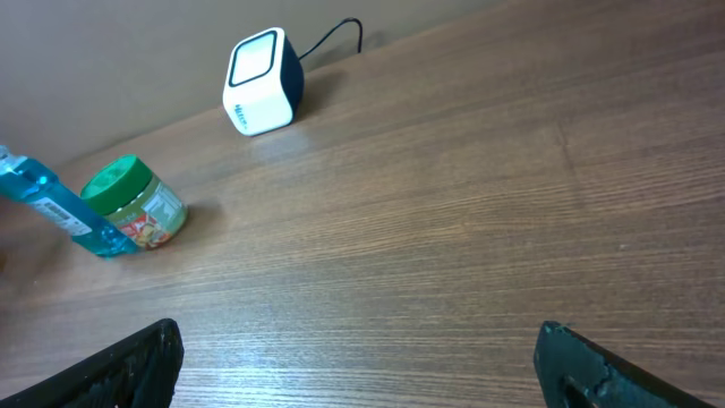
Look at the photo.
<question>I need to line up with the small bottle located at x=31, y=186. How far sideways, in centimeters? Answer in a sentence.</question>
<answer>In the left-right direction, the small bottle located at x=31, y=186 is displaced from the claw by 32.4 centimeters to the left.</answer>
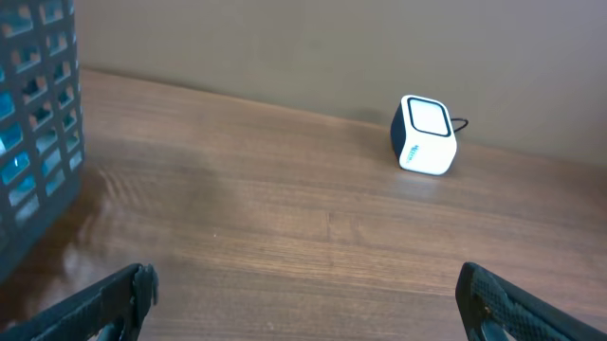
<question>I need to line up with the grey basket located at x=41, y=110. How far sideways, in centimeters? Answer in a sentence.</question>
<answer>In the left-right direction, the grey basket located at x=41, y=110 is displaced from the claw by 21.3 centimeters to the left.</answer>
